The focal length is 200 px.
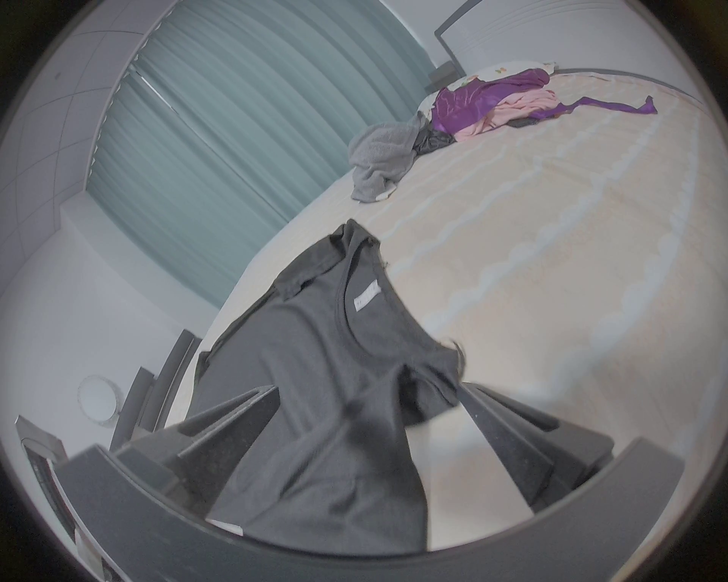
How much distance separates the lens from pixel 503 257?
123mm

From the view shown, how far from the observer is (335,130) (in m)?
1.173

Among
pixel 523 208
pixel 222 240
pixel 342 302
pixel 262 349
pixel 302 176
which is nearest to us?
pixel 523 208

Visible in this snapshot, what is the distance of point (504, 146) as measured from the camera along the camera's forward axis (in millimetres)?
205

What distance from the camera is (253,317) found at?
0.404 meters

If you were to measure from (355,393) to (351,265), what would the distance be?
5.96 inches

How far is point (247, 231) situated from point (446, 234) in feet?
6.296

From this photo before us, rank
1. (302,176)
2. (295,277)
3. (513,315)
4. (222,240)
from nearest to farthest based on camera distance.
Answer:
1. (513,315)
2. (295,277)
3. (302,176)
4. (222,240)

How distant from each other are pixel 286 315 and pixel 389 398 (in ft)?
0.714

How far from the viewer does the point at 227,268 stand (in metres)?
1.870

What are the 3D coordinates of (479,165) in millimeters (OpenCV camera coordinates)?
(158, -171, 215)

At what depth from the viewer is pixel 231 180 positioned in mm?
1302

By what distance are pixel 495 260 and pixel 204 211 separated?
2154mm

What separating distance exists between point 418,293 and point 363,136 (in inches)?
16.70

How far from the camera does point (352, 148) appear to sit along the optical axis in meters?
0.403

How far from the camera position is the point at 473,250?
14.6cm

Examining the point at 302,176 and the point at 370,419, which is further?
the point at 302,176

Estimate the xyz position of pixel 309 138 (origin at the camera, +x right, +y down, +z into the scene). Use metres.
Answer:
(-0.396, -1.117, 1.192)

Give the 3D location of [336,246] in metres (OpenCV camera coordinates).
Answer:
(-0.039, -0.065, 0.282)

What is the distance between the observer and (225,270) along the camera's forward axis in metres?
1.887

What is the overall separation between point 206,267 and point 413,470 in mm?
2516

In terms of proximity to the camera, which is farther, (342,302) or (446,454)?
(342,302)

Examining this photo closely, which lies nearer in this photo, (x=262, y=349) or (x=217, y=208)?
(x=262, y=349)
